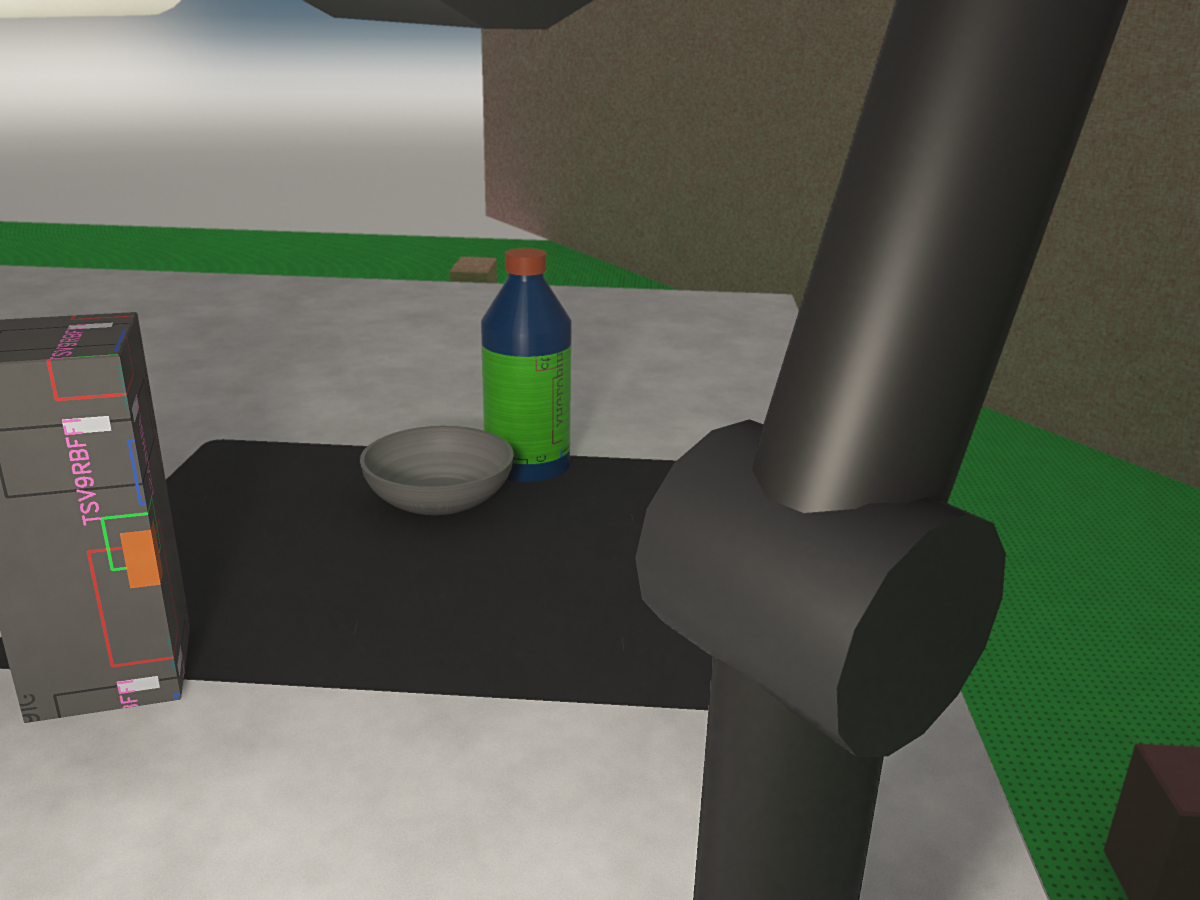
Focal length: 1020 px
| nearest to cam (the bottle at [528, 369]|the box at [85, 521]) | box |
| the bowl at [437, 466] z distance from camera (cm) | 79.0 |
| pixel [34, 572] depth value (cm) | 49.0 |
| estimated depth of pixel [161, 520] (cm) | 53.4 |
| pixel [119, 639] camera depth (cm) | 51.6 |
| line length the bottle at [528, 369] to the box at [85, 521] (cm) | 34.1 |
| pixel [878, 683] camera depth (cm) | 25.0 |
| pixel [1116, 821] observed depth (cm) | 146.3 |
